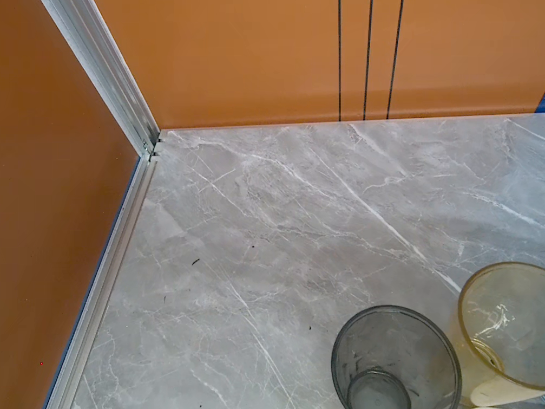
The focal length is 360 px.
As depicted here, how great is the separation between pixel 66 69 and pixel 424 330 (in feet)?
1.722

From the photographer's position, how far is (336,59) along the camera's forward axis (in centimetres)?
52.6

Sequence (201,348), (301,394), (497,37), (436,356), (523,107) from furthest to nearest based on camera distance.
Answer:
(523,107) > (497,37) > (201,348) > (301,394) > (436,356)

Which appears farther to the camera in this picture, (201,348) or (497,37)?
(497,37)

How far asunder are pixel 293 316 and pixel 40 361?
0.325m

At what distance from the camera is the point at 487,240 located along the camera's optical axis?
16.84 inches

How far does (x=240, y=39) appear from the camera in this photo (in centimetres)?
52.1

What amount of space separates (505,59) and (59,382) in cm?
69.7

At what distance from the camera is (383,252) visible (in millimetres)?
441

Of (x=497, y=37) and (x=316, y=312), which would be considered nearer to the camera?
(x=316, y=312)

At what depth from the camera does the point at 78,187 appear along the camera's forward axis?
0.518m

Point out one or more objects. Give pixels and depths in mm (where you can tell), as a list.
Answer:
- bare table (293,227): 481 mm
- grey glass (395,368)

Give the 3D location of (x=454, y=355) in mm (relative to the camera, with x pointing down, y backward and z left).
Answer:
(95, -238, -122)

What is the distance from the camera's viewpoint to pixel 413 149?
52.1cm

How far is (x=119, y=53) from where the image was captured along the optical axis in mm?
560

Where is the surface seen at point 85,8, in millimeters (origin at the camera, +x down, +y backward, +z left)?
(-240, -499, 249)

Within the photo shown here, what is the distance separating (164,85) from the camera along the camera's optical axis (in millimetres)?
596

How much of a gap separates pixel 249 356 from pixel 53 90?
40.1cm
